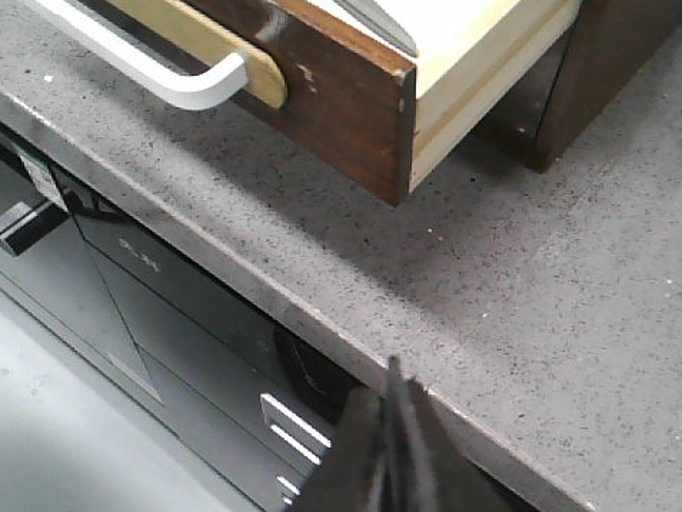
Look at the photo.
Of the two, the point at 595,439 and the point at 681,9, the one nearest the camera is the point at 595,439.
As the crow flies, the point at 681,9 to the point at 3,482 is 47.6 inches.
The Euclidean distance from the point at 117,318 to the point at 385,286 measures 20.3 inches.
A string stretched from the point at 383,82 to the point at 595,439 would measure 8.6 inches.
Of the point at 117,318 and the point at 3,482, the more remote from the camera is the point at 3,482.
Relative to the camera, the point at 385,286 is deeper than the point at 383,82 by 6.2 inches.
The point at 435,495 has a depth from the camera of 3.1 inches.
